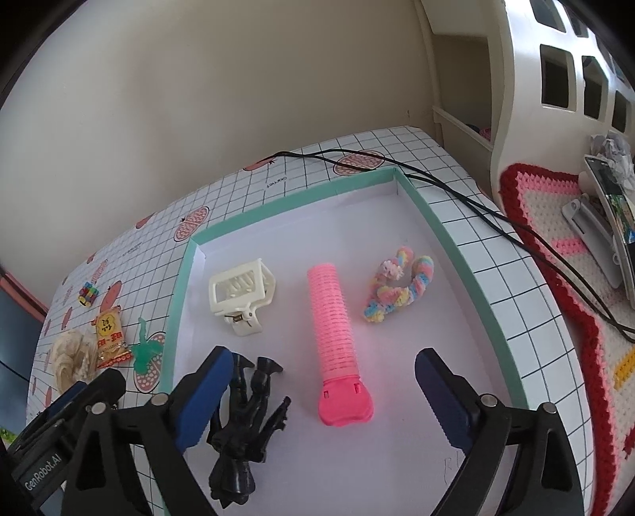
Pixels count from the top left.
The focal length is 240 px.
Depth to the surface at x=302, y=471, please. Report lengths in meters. 0.117 m
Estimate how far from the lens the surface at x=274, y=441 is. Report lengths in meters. 0.132 m
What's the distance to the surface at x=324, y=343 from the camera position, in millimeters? 136 mm
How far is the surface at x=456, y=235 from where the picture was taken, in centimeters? 18.7 cm
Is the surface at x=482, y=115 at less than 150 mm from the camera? no
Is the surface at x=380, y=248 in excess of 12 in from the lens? no
